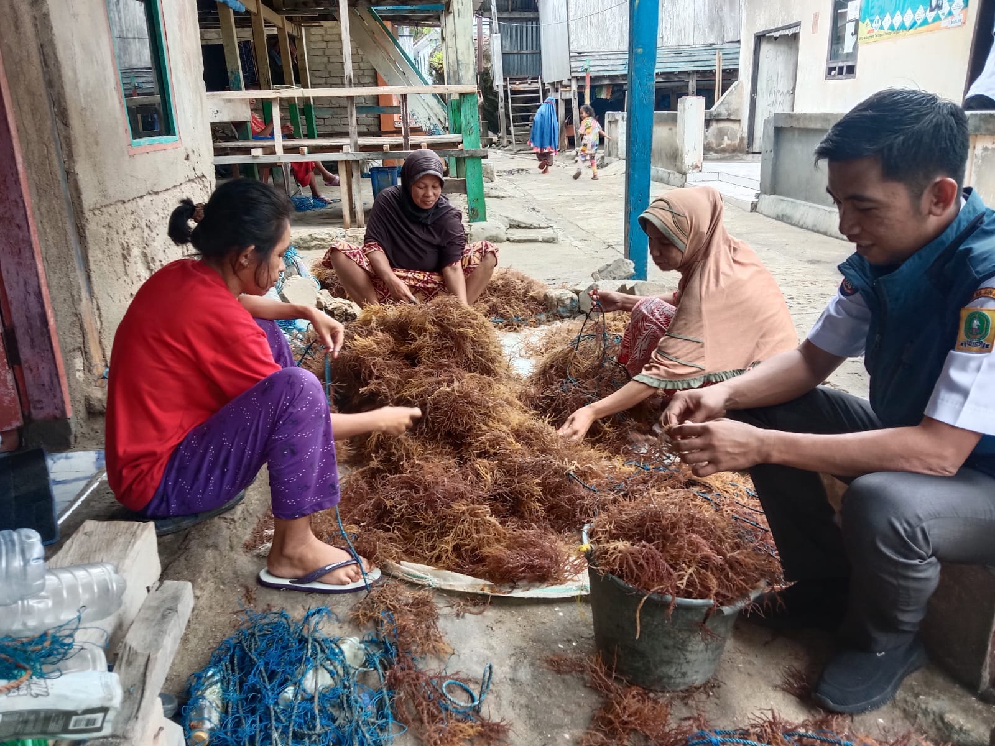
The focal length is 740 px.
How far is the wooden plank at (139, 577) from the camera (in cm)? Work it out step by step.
Endpoints: (152, 523), (110, 657)
Actual size ≈ 31.5 cm
Size in pixels = sqrt((152 - 110)^2 + (657 - 523)^2) = 140 px
Depth = focal length * actual size / size in pixels = 740 * 31.5 / 140 = 166.5 cm
